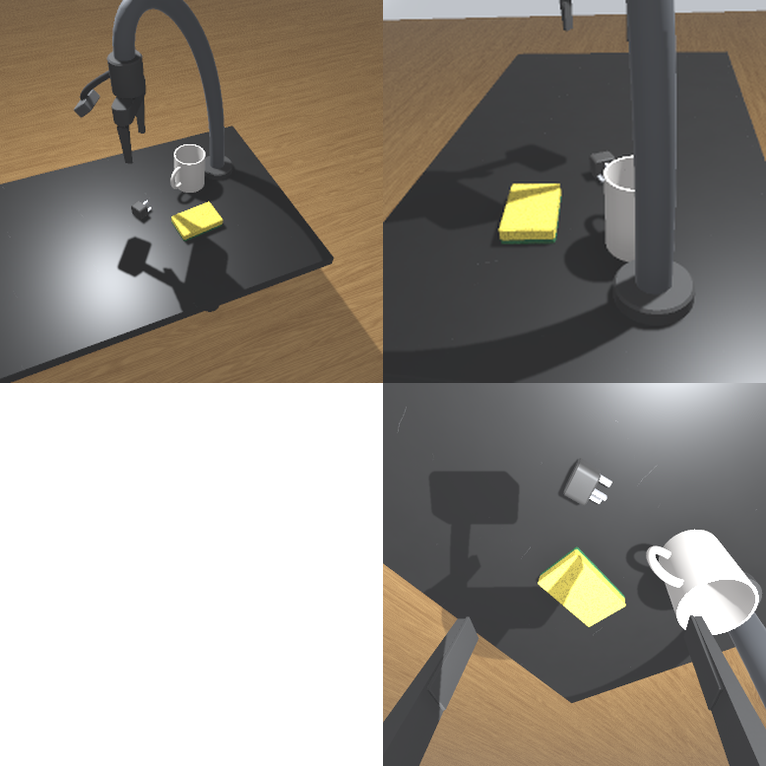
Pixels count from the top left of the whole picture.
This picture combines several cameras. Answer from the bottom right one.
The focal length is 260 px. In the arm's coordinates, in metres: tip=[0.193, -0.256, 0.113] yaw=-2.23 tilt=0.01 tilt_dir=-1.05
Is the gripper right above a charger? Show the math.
Charger: at (585, 483)
Spot straight below the gripper: (588, 495)
Gap right in the picture ≈ -0.003 m
Gap up in the picture ≈ 0.012 m
Picture right, in the arm's axes = (cos(yaw), sin(yaw)) = (cos(-2.23), sin(-2.23)) = (-0.612, -0.790)
Picture up, in the arm's axes = (-sin(yaw), cos(yaw)) = (0.790, -0.612)
Move = gap right * picture right + gap up * picture up = -0.003 * (-0.612, -0.790) + 0.012 * (0.790, -0.612) = (0.011, -0.005) m
New position = tip + move = (0.193, -0.256) + (0.011, -0.005) = (0.204, -0.261) m
Length of the move = sqrt(0.011^2 + (-0.005)^2) = 0.012 m
Lined up (within 0.02 m)? 0.012 < 0.02, so yes
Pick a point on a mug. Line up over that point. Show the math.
Mug: at (697, 569)
Spot straight below the gripper: (588, 495)
Gap right in the picture ≈ 0.113 m
Gap up in the picture ≈ -0.062 m
Picture right, in the arm's axes = (cos(yaw), sin(yaw)) = (cos(-2.23), sin(-2.23)) = (-0.612, -0.790)
Picture up, in the arm's axes = (-sin(yaw), cos(yaw)) = (0.790, -0.612)
Move = gap right * picture right + gap up * picture up = 0.113 * (-0.612, -0.790) + (-0.062) * (0.790, -0.612) = (-0.118, -0.051) m
New position = tip + move = (0.193, -0.256) + (-0.118, -0.051) = (0.075, -0.307) m
Length of the move = sqrt((-0.118)^2 + (-0.051)^2) = 0.129 m
Lined up before the move (within 0.02 m)? 0.129 >= 0.02, so no
